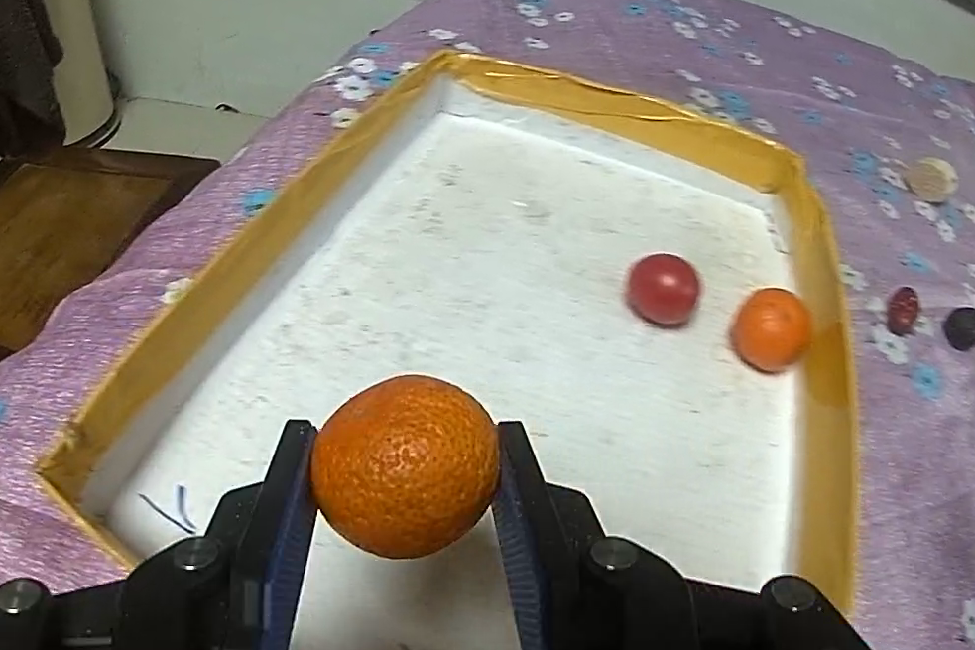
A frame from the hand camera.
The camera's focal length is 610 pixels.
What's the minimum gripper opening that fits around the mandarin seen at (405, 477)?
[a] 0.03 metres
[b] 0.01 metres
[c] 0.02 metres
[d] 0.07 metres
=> [a] 0.03 metres
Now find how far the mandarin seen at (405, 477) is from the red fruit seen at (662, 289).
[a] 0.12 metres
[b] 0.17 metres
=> [b] 0.17 metres
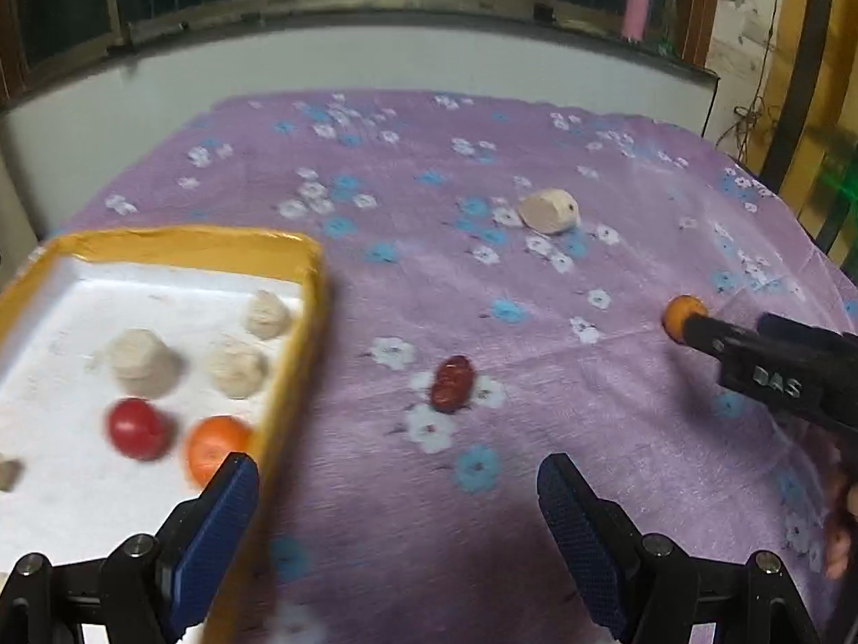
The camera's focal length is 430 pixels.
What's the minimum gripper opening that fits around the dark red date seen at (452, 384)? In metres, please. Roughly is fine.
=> 0.02 metres
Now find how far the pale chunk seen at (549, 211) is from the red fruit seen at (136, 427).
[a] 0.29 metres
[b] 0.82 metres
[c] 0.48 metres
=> [a] 0.29 metres
